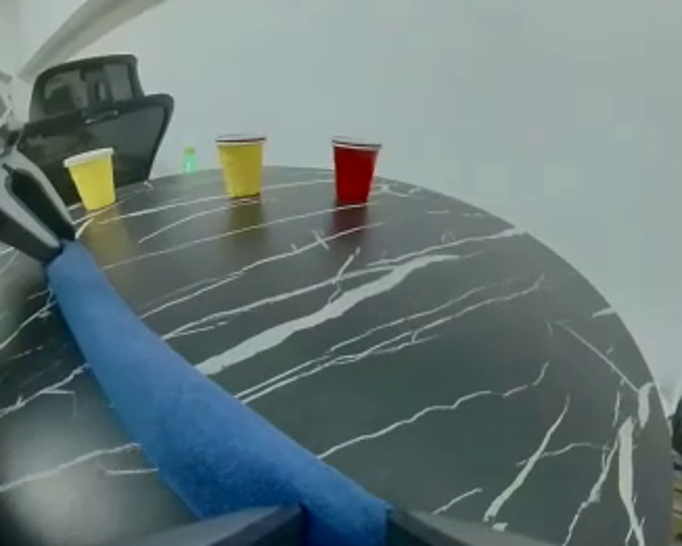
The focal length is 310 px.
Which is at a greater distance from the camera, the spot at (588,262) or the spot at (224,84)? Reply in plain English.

My answer is the spot at (224,84).

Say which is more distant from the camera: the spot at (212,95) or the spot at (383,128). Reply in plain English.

The spot at (212,95) sits farther back.

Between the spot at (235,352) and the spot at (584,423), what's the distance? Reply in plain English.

The distance is about 8.6 inches.

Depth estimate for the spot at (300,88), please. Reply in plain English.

Its depth is about 38.7 inches.

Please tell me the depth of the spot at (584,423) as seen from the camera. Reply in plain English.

I'd say 5.7 inches.

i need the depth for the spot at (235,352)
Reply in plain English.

Somewhere near 7.2 inches.

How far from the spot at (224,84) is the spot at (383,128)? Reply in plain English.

~26.6 inches

